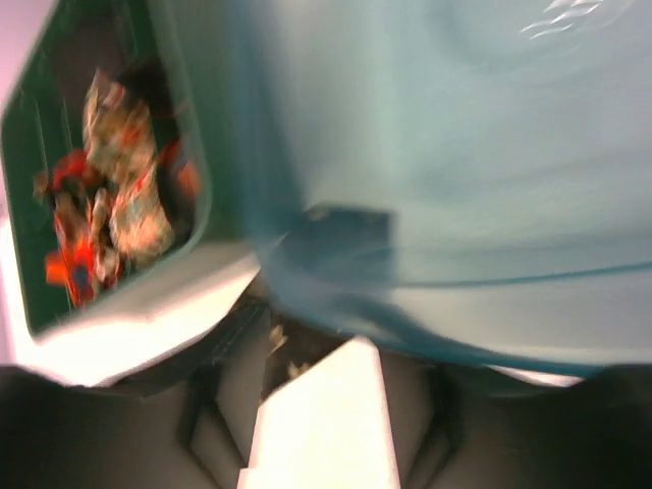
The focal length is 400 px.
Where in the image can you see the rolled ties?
[116,205]

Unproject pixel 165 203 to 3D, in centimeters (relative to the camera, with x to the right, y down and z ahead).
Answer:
(-9.4, -2.4, 23.7)

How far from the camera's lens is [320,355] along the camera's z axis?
258mm

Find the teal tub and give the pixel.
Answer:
(458, 153)

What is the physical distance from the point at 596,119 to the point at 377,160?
4.12 inches

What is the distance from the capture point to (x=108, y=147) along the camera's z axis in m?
0.26

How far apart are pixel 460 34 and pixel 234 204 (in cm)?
14.1

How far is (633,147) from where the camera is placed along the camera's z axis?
0.519 ft

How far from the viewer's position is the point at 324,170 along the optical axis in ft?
0.79

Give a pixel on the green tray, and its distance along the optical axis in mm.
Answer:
[25, 153], 389 mm

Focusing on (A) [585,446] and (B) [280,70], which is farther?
(B) [280,70]

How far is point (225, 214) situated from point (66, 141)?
0.910 ft

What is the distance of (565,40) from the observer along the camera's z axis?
17.2 centimetres

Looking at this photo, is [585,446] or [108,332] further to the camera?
[108,332]

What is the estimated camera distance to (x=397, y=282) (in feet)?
0.73

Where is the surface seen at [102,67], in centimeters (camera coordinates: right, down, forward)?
(-14.0, -11.1, 25.1)

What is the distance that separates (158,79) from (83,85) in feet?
0.26

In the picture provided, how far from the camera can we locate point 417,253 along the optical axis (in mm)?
214

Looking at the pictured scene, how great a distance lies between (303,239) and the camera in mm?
231

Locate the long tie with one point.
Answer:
(286,351)

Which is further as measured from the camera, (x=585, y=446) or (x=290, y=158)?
(x=290, y=158)
